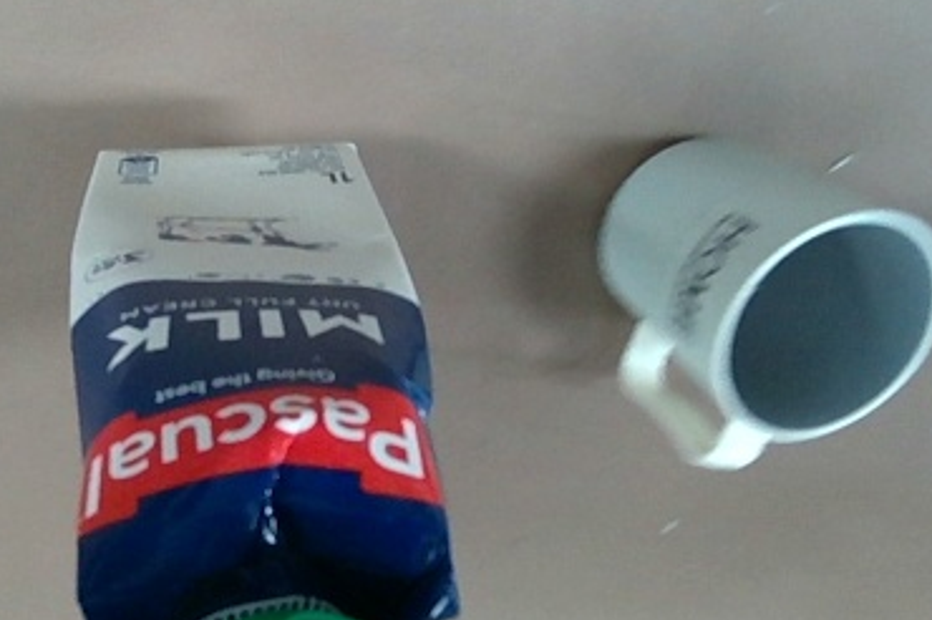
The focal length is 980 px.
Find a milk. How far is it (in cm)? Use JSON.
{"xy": [248, 452], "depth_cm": 12.5}
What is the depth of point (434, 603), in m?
0.125
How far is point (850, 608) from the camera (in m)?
0.524
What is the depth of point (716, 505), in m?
0.470
